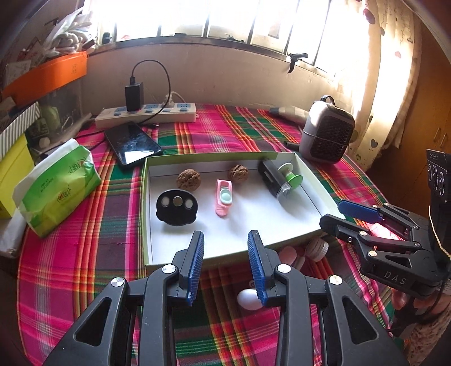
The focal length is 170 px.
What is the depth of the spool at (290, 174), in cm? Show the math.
Actual size ≈ 4.0 cm
Edge pixels: (283, 164), (299, 185)
Size in the image = √((299 - 283)² + (185 - 164)²) = 26 px
Depth = focal length · actual size / size in the image = 170 · 4.0 / 26 = 26.2 cm
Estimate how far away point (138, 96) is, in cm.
31.9
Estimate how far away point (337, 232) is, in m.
0.131
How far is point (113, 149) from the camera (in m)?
0.253
